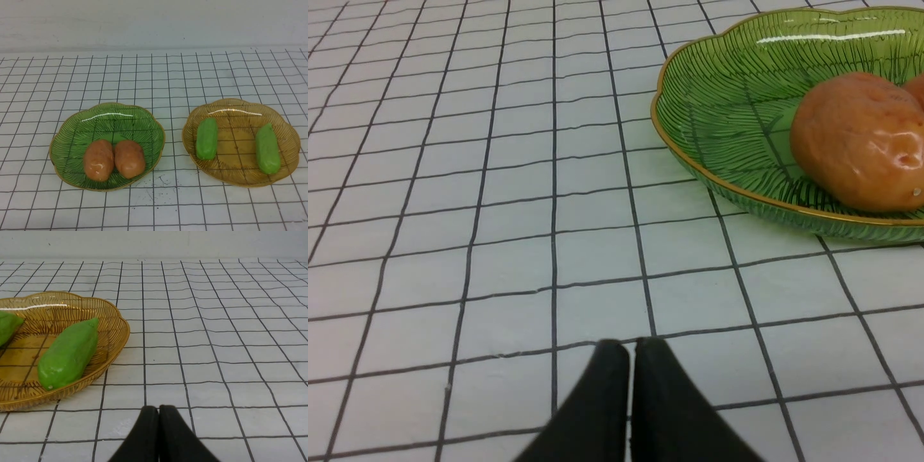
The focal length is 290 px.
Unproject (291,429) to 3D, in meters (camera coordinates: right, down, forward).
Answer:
(0.137, 0.083, 0.292)

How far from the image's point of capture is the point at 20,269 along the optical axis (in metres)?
0.667

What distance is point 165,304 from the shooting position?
0.523 m

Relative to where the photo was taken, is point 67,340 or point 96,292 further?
point 96,292

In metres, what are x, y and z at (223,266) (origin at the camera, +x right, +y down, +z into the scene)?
(0.163, -0.186, 0.688)

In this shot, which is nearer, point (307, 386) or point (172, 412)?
point (172, 412)

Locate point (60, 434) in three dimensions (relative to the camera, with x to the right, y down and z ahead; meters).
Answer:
(-0.091, 0.086, 0.282)

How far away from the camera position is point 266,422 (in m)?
0.299

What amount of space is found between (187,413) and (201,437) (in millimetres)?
33

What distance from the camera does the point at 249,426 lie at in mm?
293

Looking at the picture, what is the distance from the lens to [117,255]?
0.735m

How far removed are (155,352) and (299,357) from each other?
19.2 cm

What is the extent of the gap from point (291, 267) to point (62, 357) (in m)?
0.590

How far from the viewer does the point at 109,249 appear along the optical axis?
2.385ft

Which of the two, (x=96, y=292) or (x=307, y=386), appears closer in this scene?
(x=307, y=386)

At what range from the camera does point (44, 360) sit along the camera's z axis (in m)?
0.311

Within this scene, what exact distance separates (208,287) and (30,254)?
457mm

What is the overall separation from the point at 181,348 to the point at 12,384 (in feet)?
0.727

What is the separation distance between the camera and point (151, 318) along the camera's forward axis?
0.479 metres

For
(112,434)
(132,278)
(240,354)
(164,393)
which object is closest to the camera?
(112,434)

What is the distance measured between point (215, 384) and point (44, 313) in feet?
0.930

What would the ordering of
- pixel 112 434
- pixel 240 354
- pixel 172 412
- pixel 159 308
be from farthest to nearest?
pixel 159 308
pixel 240 354
pixel 112 434
pixel 172 412

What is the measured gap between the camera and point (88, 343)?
357 millimetres
